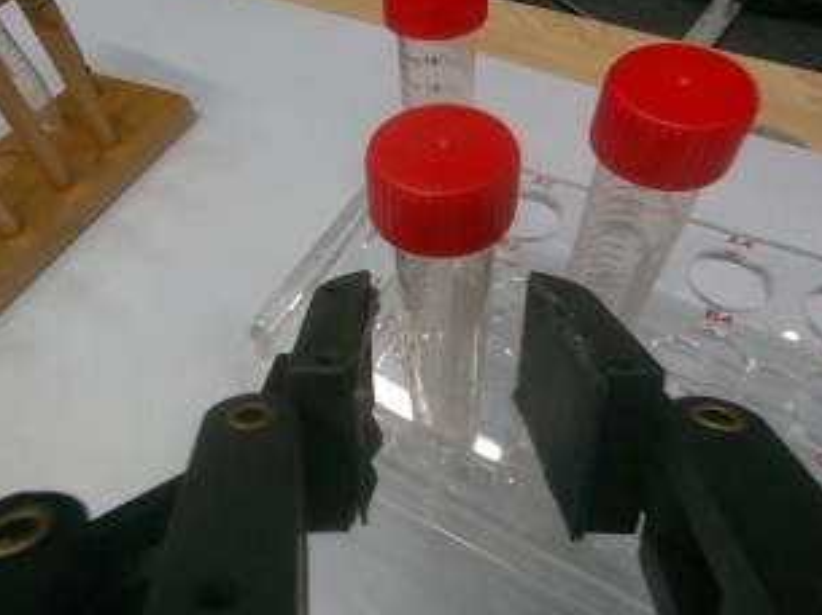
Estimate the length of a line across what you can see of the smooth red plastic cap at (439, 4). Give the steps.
Actual size ~ 2.0 cm
Endpoints: (384, 4), (486, 4)
Size in pixels = 486 - 384 = 102 px
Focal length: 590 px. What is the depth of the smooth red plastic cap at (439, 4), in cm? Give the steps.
Distance = focal length * actual size / size in pixels = 590 * 2.0 / 102 = 11.6 cm
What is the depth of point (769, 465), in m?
0.061
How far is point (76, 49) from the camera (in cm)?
23.9
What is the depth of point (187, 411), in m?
0.200
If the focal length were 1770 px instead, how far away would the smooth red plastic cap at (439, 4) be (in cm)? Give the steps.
Distance = focal length * actual size / size in pixels = 1770 * 2.0 / 102 = 34.7 cm
